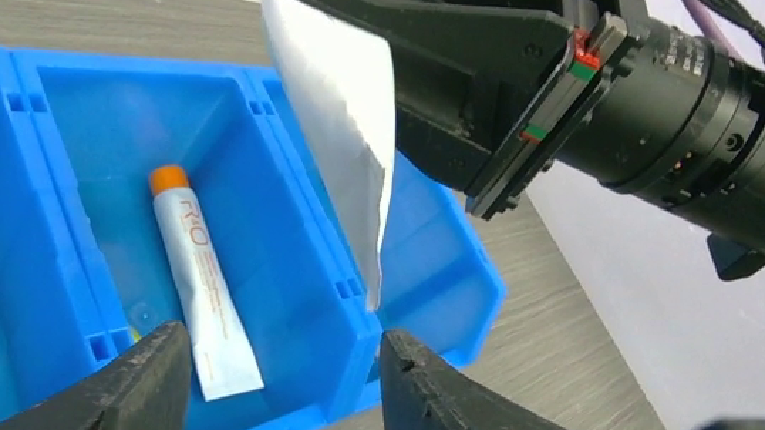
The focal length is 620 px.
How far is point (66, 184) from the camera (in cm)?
30.0
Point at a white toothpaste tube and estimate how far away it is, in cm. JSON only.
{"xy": [223, 356], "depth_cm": 41.0}
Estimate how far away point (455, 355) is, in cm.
48.0
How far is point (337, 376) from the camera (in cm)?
37.2
